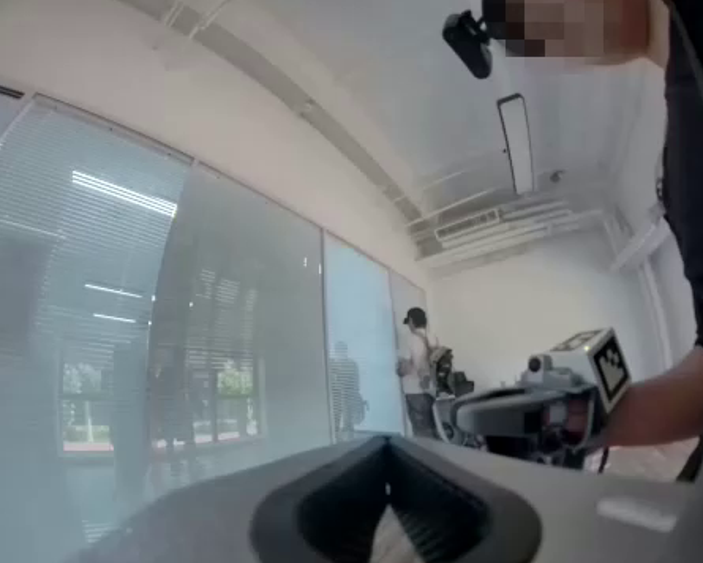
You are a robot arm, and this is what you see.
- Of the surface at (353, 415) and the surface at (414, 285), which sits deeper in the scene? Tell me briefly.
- The surface at (414, 285) is further.
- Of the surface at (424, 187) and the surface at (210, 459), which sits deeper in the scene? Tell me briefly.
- The surface at (424, 187) is further.
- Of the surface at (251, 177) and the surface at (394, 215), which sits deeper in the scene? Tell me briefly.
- The surface at (394, 215) is further.
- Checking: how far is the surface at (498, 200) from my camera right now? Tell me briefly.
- 8.5 feet, roughly.
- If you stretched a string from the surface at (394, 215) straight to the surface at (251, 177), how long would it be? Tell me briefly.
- The distance is about 6.4 feet.
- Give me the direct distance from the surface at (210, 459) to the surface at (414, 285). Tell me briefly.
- Roughly 8.7 feet.
